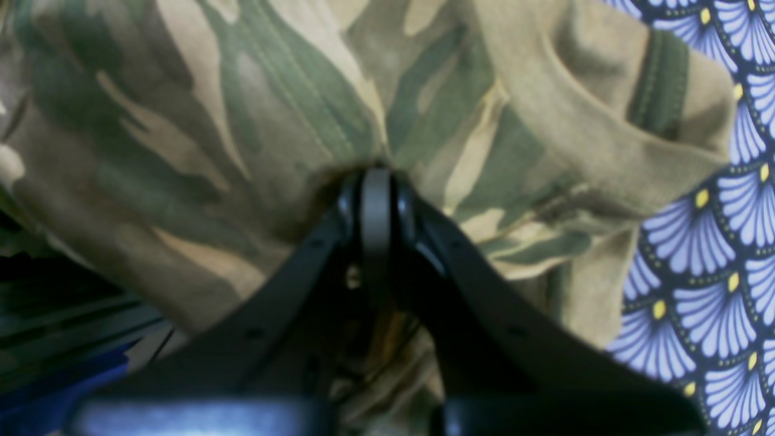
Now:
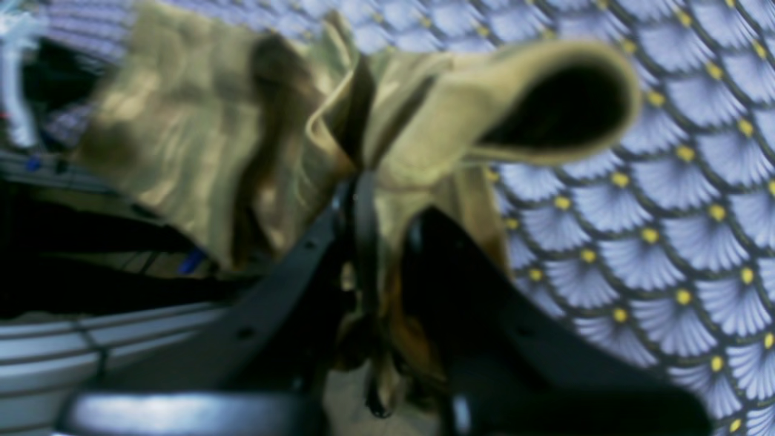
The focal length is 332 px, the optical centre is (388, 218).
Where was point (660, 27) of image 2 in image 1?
out of view
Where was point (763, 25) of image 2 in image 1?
out of view
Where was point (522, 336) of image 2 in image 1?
on the gripper
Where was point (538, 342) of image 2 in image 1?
on the gripper
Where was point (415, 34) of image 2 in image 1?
out of view
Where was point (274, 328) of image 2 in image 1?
on the gripper
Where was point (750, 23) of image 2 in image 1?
out of view
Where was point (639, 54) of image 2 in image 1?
out of view
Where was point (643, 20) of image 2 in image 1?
out of view
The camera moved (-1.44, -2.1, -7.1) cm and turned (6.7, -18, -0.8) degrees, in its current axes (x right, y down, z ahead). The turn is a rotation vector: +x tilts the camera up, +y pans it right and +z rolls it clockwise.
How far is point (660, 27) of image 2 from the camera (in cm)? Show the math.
Match in image 1: out of view, so can't triangulate
Depth ~ 15.7 cm
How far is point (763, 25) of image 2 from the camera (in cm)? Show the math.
Match in image 1: out of view, so can't triangulate
Depth ~ 14.1 cm
